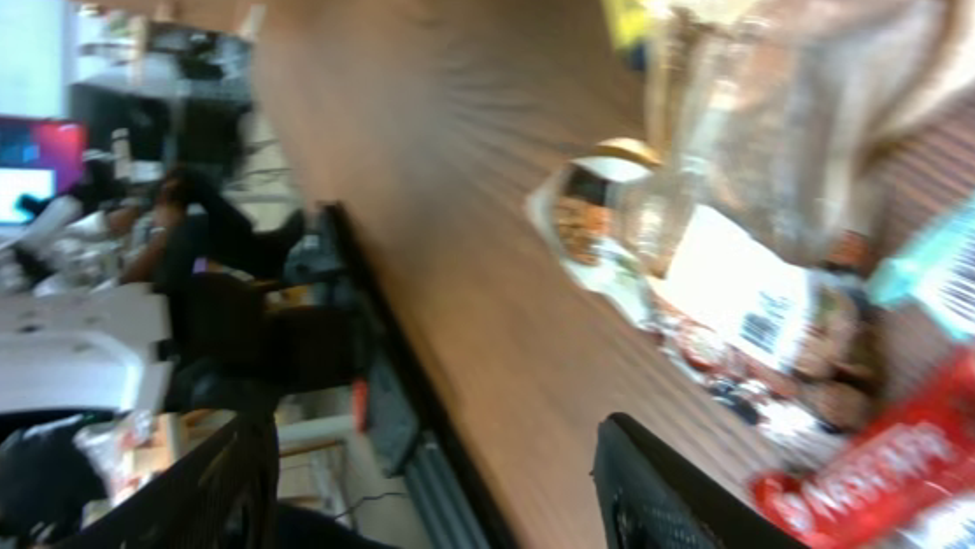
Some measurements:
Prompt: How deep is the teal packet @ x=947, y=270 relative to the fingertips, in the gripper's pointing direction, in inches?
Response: about 2.4in

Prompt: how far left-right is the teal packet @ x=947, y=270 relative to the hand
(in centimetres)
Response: right by 13.5cm

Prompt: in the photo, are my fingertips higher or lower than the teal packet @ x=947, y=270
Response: lower

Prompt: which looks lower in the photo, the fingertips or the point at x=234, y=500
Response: the point at x=234, y=500

